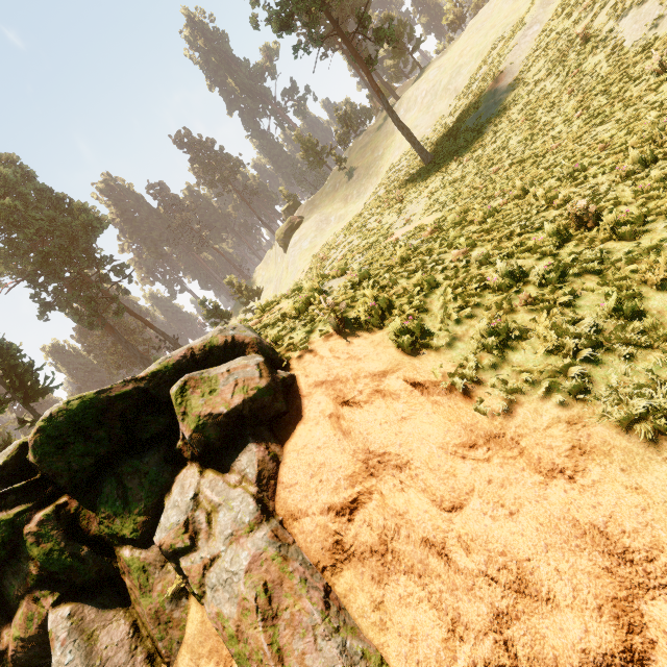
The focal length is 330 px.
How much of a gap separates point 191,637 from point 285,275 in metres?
43.8

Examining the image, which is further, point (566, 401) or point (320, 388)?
point (320, 388)

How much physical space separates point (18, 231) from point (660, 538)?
170 feet

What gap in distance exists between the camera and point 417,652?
3.55 m

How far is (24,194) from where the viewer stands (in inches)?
1414

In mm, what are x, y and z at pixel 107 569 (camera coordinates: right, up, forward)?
(-3600, -3766, 5320)

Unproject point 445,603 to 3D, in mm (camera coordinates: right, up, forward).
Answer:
(1228, -2965, 3656)

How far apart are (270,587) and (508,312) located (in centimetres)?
551

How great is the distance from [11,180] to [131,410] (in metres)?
43.8

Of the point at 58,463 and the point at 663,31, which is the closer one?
the point at 58,463

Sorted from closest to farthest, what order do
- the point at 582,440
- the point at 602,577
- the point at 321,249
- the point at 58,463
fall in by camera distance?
the point at 602,577 → the point at 582,440 → the point at 58,463 → the point at 321,249

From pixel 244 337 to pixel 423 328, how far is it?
11.0 ft

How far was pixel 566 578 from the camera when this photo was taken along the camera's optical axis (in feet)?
11.2

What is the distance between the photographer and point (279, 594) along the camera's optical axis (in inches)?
154

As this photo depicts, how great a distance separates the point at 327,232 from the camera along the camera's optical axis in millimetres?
42531

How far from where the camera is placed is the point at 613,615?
3164 millimetres

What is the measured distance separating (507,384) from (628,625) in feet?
8.81

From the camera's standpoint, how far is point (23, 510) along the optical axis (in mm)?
5164

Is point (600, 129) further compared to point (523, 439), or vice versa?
point (600, 129)

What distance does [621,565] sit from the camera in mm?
3320

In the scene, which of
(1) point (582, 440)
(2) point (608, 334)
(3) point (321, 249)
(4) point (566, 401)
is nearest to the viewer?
(1) point (582, 440)

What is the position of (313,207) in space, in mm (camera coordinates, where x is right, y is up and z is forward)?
(-3285, 20299, 53906)

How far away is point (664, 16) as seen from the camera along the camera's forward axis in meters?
12.7
